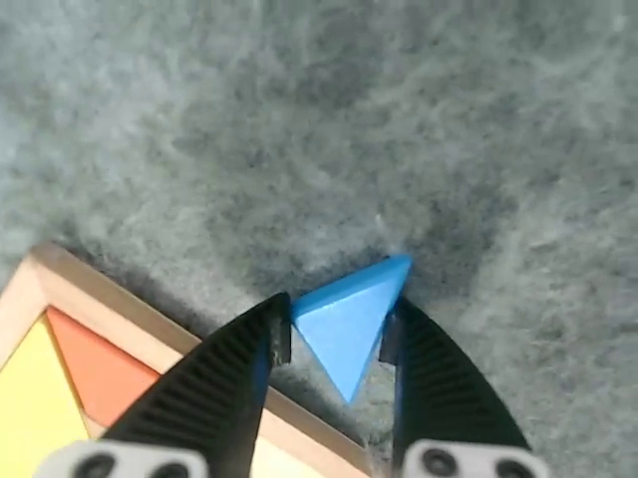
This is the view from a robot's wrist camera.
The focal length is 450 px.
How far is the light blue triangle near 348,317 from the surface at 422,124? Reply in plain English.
Straight line: 4.9 centimeters.

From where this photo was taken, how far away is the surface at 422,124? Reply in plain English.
It's about 9.9 centimeters away.

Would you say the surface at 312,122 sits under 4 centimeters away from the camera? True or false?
False.

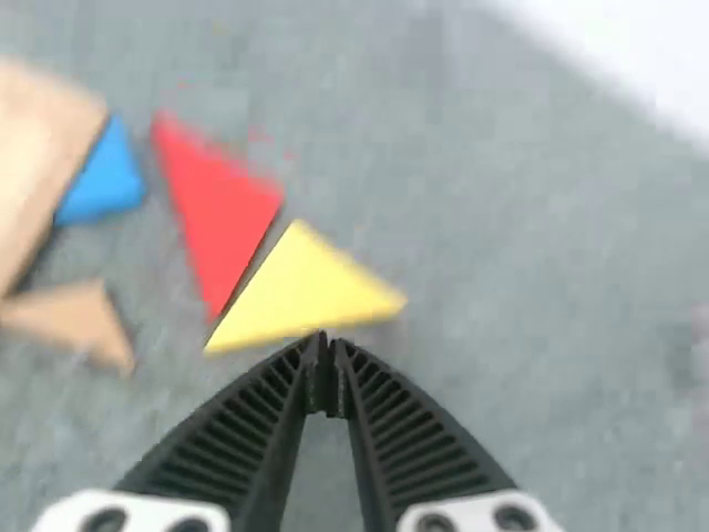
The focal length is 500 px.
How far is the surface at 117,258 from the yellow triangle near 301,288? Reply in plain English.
Straight line: 7.6 centimeters.

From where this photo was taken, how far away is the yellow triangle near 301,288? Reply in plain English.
It's about 22.6 centimeters away.

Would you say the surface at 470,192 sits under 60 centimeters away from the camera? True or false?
True.

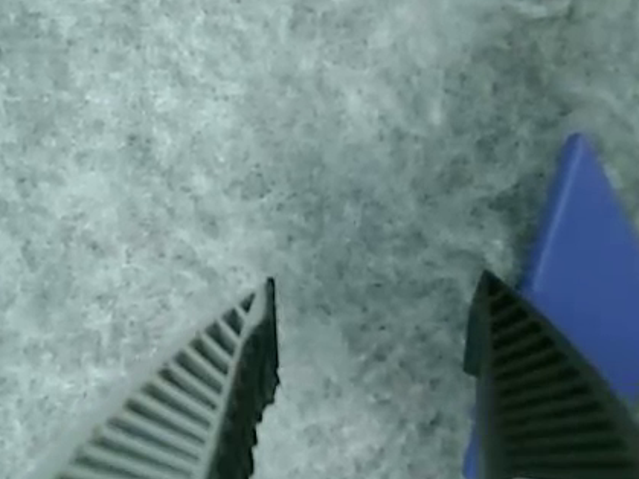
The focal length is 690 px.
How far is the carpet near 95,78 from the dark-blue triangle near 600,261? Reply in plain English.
Straight line: 10.4 centimeters.

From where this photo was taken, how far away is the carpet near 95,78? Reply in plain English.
It's about 14.0 centimeters away.

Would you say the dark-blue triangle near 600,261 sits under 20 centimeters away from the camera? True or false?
True.

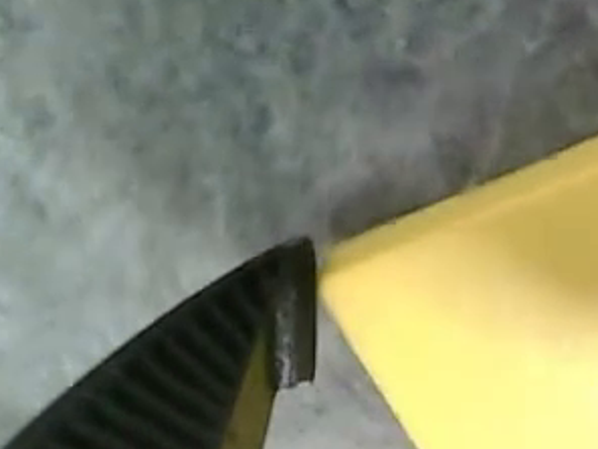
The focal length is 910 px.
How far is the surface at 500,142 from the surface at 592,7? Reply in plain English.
Straight line: 1.9 centimeters.

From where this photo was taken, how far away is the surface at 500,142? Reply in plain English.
It's about 10.7 centimeters away.

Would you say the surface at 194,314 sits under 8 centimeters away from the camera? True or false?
False.

